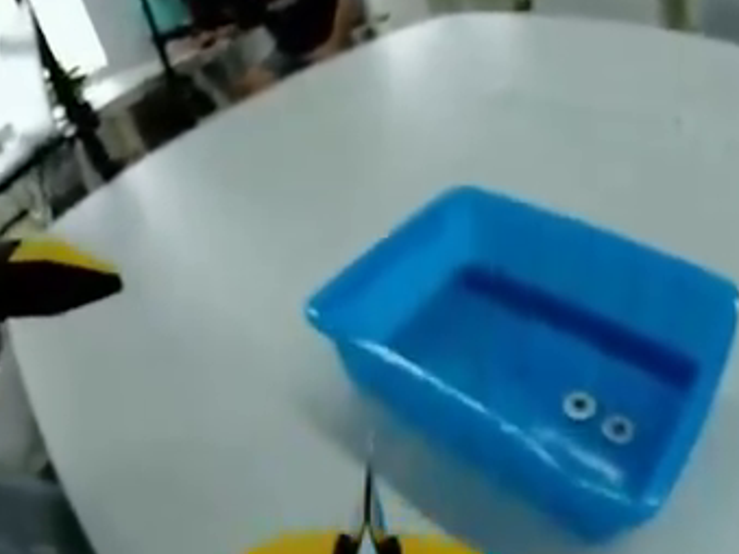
1. How far into the scene is the spot at (450,478), counting from the camera? Roughly is fine.
That's 0.18 meters.
2. Could you estimate how far the spot at (578,203) is from the camera? Roughly is fine.
About 0.32 meters from the camera.
3. Estimate depth: the spot at (676,496). Roughly is fine.
Estimated at 0.15 meters.
4. Is the camera closer to the spot at (631,103) than to the spot at (602,55)? Yes or no?
Yes
5. What's the depth to the spot at (9,513)? Roughly is fine.
Depth: 0.17 meters.
6. How far is the spot at (221,267) from me, looking through this camera? Roughly is fine.
It's roughly 0.36 meters from the lens.
7. Measure the straight-line distance from the spot at (450,478) to the spot at (602,55). Roughly is fine.
Best guess: 0.69 meters.
